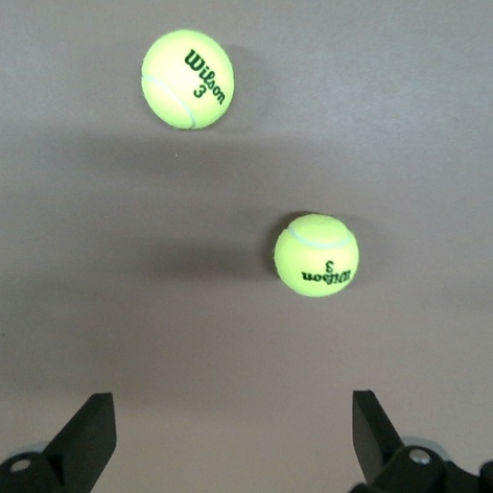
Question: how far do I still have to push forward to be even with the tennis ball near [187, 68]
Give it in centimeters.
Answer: The tennis ball near [187, 68] is 12.9 centimeters ahead.

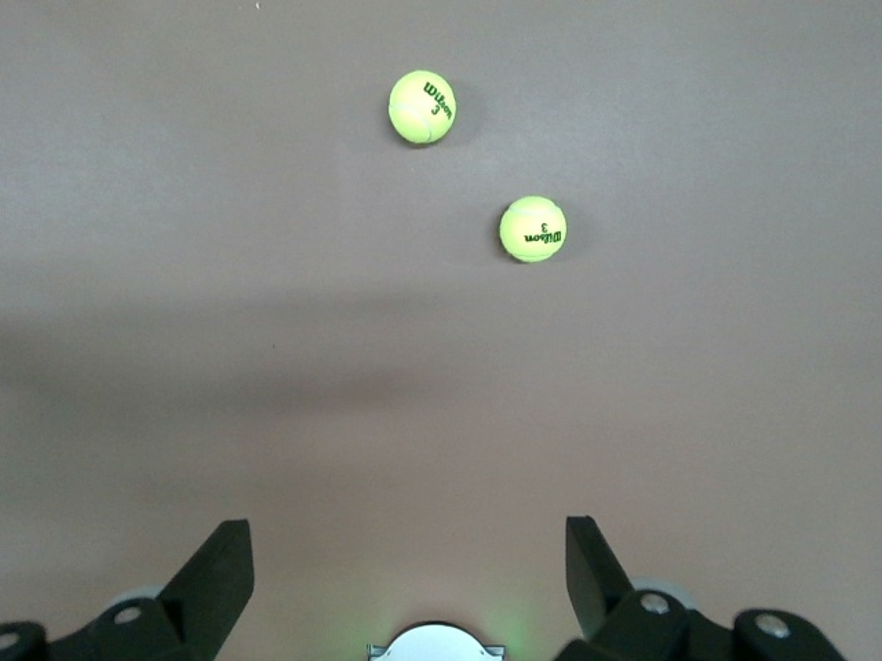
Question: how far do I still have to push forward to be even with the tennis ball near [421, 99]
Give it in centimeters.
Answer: The tennis ball near [421, 99] is 37.8 centimeters ahead.

